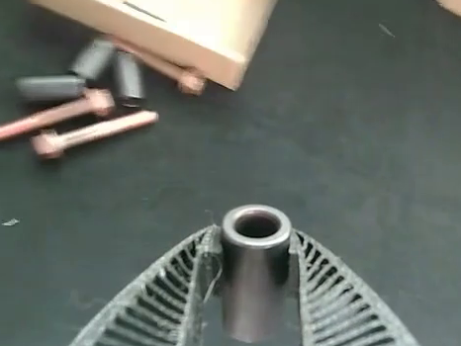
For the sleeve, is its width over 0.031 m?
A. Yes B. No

B

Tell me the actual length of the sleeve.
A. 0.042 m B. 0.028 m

A

